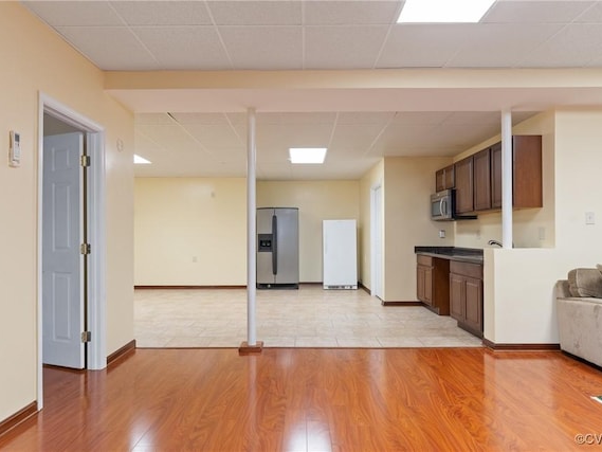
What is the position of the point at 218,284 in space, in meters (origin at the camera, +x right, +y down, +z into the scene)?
(-1.77, 1.25, 9.10)

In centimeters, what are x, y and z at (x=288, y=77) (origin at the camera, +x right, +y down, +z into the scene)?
(-11, -124, 355)

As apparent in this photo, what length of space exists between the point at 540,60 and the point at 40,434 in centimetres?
428

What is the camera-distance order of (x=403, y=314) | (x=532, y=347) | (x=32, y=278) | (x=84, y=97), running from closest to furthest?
(x=32, y=278), (x=84, y=97), (x=532, y=347), (x=403, y=314)

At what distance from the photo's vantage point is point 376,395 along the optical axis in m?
2.94

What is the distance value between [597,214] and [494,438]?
274cm

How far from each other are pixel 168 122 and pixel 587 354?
15.3 ft

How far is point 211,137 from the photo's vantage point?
5.46m

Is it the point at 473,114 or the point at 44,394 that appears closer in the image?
the point at 44,394

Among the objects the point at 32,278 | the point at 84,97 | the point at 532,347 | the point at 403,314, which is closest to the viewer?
the point at 32,278

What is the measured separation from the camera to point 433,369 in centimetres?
349

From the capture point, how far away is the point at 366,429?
241 centimetres

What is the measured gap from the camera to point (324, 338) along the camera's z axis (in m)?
4.60

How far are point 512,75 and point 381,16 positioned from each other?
1543 millimetres

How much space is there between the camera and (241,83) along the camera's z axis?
3549 millimetres

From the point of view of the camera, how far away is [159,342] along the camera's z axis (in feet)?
14.6

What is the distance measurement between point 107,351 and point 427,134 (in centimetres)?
432

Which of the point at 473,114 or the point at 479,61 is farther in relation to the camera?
the point at 473,114

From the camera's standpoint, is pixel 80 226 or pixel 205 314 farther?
pixel 205 314

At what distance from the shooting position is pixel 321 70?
3531 mm

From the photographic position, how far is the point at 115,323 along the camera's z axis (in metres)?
3.82

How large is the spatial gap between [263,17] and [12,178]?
1.78m

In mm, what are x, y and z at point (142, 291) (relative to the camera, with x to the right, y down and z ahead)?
(-3274, 1353, 8732)
